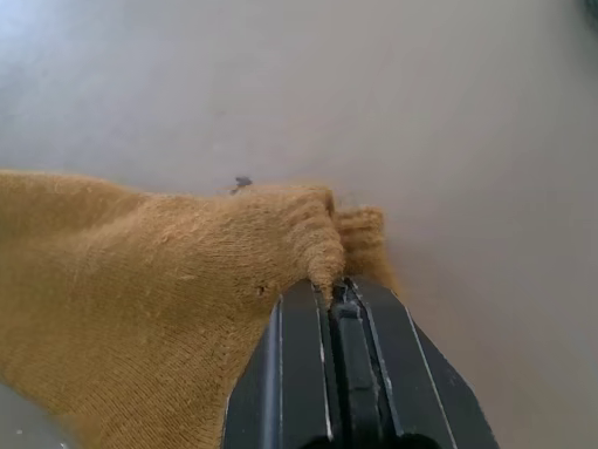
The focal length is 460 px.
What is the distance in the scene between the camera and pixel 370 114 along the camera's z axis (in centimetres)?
16.7

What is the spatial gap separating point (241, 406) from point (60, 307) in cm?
9.9

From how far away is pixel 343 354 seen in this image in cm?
6.6

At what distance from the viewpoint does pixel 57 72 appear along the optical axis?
257mm

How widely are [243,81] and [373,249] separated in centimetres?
11.9

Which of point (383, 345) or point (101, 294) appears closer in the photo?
point (383, 345)

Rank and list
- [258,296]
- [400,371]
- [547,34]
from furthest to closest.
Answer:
1. [547,34]
2. [258,296]
3. [400,371]

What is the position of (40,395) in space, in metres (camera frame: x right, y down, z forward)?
(-0.075, 0.049, 0.127)

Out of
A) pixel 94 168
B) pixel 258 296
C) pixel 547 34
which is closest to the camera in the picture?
pixel 258 296

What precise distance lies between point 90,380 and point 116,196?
0.057 metres

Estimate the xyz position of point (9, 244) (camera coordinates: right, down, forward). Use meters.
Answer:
(-0.099, 0.007, 0.153)

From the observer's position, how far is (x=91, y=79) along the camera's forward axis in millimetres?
242

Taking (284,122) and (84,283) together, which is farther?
(284,122)

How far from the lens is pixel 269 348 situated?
0.067 metres

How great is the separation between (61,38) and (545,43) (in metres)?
0.255

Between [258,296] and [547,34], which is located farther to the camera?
[547,34]

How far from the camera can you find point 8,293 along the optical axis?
14.7 centimetres

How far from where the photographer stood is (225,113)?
0.640 ft

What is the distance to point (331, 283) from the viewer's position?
9.1cm

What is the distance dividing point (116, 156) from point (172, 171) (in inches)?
1.44

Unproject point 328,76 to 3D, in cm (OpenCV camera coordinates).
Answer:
(1.1, -5.7, 18.3)

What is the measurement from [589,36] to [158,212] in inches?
5.71

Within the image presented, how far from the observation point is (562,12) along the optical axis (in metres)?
0.159
